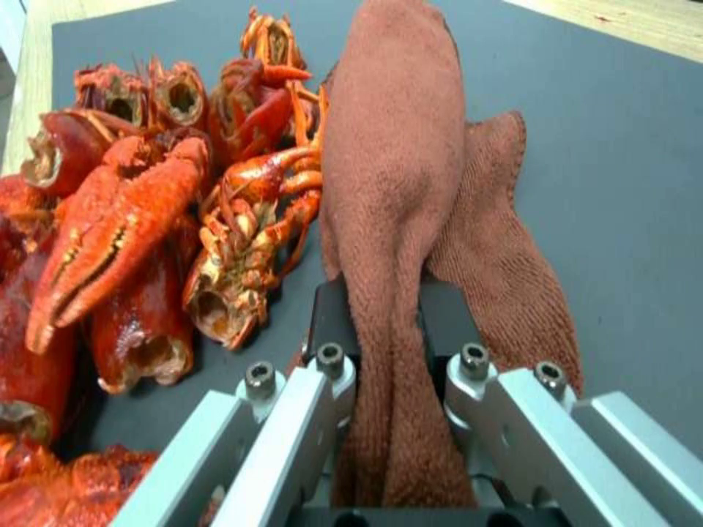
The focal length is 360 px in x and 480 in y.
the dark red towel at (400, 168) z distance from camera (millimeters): 124
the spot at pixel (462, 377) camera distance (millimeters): 89
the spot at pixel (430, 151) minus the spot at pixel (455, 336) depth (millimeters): 34
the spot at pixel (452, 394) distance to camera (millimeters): 89
